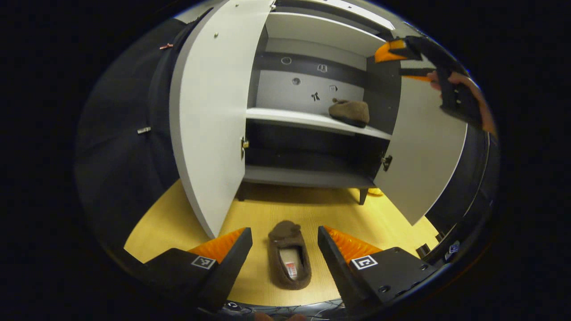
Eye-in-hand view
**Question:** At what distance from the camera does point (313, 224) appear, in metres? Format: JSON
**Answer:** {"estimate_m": 0.406}

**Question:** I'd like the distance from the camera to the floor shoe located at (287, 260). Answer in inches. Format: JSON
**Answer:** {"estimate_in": 9.4}

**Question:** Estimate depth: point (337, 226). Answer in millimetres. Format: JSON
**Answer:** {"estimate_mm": 394}

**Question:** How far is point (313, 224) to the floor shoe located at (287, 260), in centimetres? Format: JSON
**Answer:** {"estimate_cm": 18.8}

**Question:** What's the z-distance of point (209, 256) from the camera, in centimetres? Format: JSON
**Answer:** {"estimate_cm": 7.6}

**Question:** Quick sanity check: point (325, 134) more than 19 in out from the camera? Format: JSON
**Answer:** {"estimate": true}

